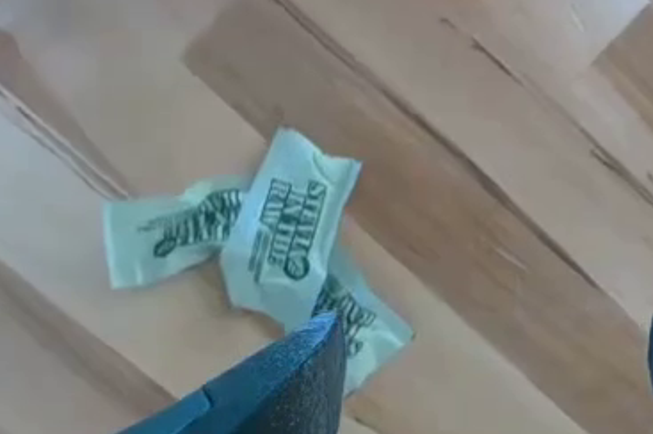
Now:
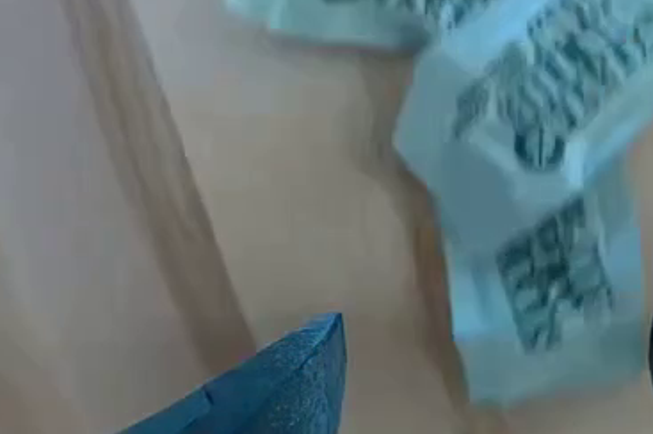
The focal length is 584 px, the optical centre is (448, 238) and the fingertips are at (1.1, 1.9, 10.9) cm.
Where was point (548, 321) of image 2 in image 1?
[351, 337]
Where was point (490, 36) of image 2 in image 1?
[246, 230]
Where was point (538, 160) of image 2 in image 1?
[299, 273]
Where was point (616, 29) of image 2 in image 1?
[301, 197]
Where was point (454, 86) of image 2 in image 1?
[243, 261]
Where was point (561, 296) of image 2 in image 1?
[348, 325]
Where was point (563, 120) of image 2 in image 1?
[300, 249]
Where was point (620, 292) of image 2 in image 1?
[374, 311]
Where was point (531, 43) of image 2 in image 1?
[265, 226]
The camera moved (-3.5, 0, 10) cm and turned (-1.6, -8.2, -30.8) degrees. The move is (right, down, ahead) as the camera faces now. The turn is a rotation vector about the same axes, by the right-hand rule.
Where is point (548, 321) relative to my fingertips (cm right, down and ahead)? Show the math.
Match in image 1: (351, 337)
Lens distortion: small
Corrected for the turn = (351, 337) rotated by (1.6, 8.2, 30.8) degrees = (400, 279)
Shift in x = 400 - 548 = -148 px
Pixels from centre = 400 - 448 = -48 px
Depth = (focal length × move right - pixels from centre × move ahead) / shift = (584 × (-3.5) - (-48) × 10) / (-148) = (-2044 - (-480)) / (-148) = -1564 / (-148) = 10.6 cm
Right of the camera = (x - centre x) × depth / focal length = (548 - 448) × 10.6 / 584 = 1.8 cm
Down from the camera = (y - centre y) × depth / focal length = (321 - 238) × 10.6 / 584 = 1.5 cm
Offset = (right, down, depth) - fingertips = (1.8, 1.5, 10.6) - (1.1, 1.9, 10.9) = (0.7, -0.4, -0.3) cm
Would the fingertips close on that exact spot? yes
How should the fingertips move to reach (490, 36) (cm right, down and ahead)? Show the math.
Match in image 1: (246, 230)
Lens distortion: small
Corrected for the turn = (246, 230) rotated by (1.6, 8.2, 30.8) degrees = (367, 137)
Shift in x = 367 - 490 = -123 px
Pixels from centre = 367 - 448 = -81 px
Depth = (focal length × move right - pixels from centre × move ahead) / shift = (584 × (-3.5) - (-81) × 10) / (-123) = (-2044 - (-810)) / (-123) = -1234 / (-123) = 10.0 cm
Right of the camera = (x - centre x) × depth / focal length = (490 - 448) × 10.0 / 584 = 0.7 cm
Down from the camera = (y - centre y) × depth / focal length = (36 - 238) × 10.0 / 584 = -3.5 cm
Offset = (right, down, depth) - fingertips = (0.7, -3.5, 10.0) - (1.1, 1.9, 10.9) = (-0.4, -5.4, -0.9) cm
Would the fingertips close on that exact spot? no
